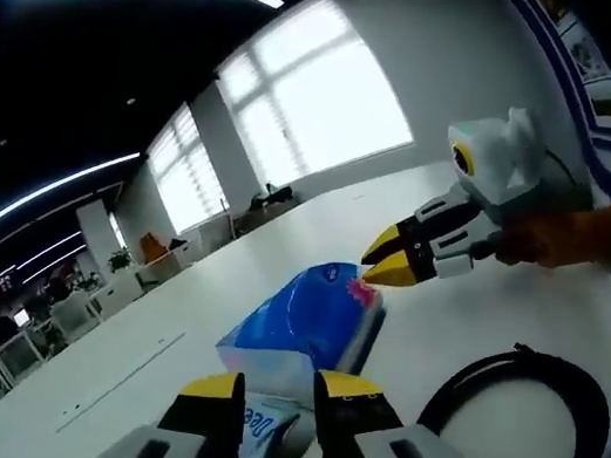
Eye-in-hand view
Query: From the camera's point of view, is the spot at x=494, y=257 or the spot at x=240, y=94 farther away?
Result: the spot at x=240, y=94
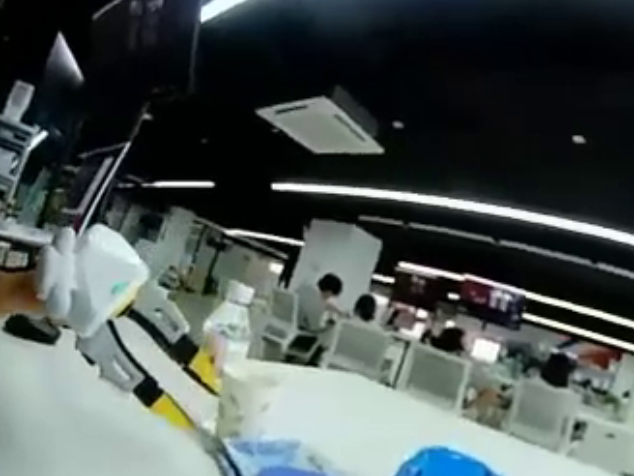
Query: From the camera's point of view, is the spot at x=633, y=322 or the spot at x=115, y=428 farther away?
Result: the spot at x=633, y=322
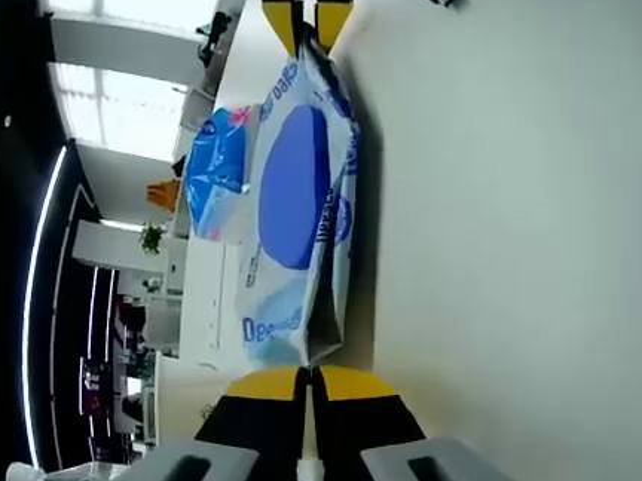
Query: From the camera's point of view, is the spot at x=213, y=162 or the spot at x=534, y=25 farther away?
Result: the spot at x=213, y=162
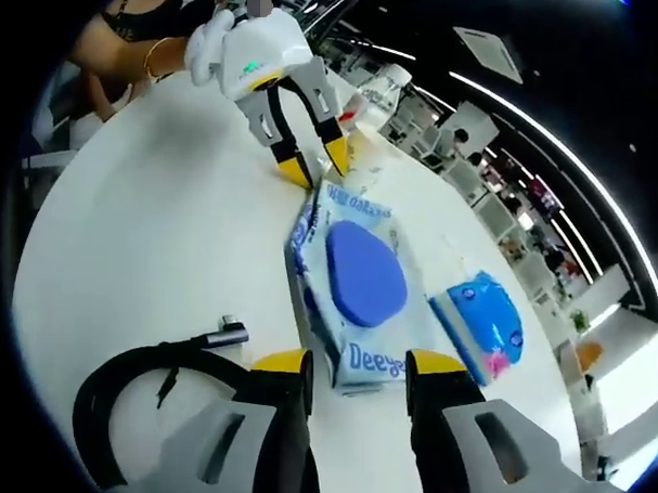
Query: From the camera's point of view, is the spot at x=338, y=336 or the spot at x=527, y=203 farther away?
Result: the spot at x=527, y=203
